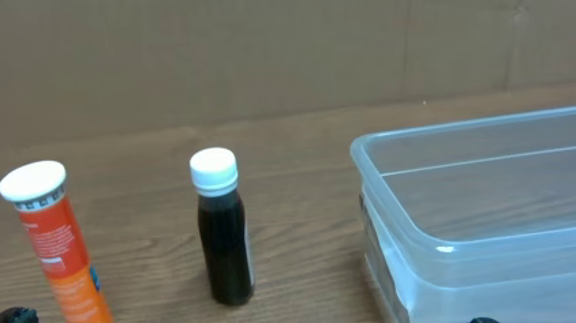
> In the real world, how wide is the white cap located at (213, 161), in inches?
Approximately 1.1 inches
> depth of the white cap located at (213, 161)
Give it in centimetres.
Approximately 28.0 centimetres
